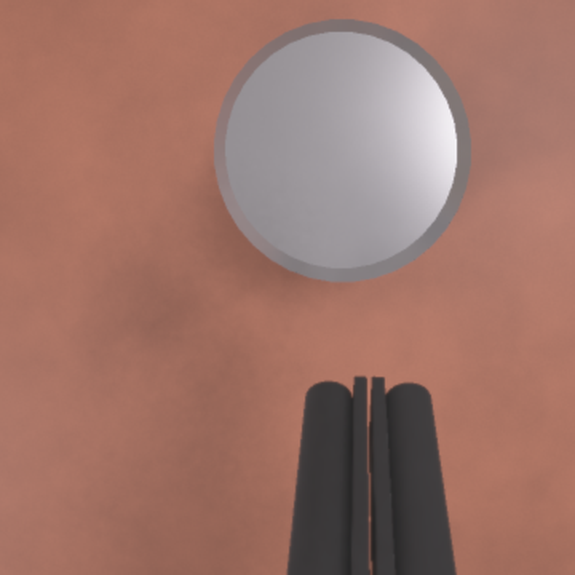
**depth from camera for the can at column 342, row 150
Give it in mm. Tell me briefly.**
Close to 163 mm.

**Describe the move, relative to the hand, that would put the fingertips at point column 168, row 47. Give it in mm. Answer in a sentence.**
It's 83 mm to the left, 3 mm up and 225 mm forward.

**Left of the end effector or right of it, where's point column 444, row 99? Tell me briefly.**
Right.

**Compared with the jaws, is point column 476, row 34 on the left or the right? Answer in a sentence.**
For point column 476, row 34, it's right.

